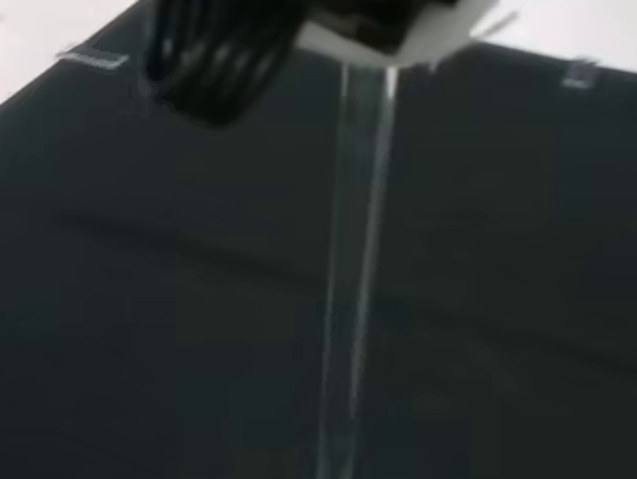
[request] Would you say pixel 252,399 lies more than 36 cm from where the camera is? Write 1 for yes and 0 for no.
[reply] 1
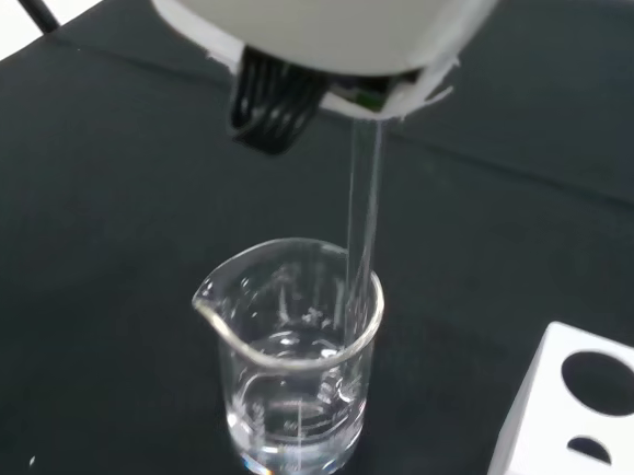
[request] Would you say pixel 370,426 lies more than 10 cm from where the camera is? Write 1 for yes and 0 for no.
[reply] 1
